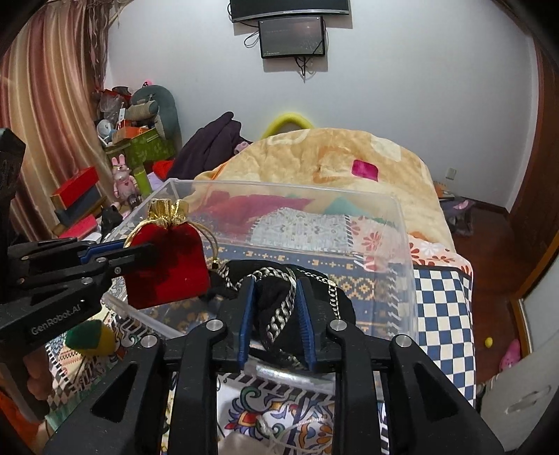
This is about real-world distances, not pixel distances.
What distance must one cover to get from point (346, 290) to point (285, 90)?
1416 mm

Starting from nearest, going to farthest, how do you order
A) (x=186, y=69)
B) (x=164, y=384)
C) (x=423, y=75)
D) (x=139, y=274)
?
(x=164, y=384) < (x=139, y=274) < (x=423, y=75) < (x=186, y=69)

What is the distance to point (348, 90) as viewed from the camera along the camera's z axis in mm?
1105

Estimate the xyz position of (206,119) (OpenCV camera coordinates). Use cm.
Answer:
(-51.6, -86.8, 144.9)

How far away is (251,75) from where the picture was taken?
1.173 metres

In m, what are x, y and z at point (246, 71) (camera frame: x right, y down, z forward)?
(-0.179, -1.083, 1.157)

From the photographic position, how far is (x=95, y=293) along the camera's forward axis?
7.9cm

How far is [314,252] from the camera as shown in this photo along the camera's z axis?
231 mm

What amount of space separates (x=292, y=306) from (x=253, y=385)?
8.2 cm

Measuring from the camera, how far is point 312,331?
0.077m

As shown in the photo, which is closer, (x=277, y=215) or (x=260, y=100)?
(x=277, y=215)

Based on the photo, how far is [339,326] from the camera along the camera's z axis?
2.99 inches

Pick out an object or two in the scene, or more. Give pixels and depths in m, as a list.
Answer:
- black pouch [279,298]: 0.120 m

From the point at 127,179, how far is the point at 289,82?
1.131m

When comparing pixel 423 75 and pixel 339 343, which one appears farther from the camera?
pixel 423 75

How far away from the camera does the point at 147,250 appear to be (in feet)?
0.447

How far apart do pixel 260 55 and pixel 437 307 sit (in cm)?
154.4

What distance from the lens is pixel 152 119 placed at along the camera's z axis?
133.2 cm
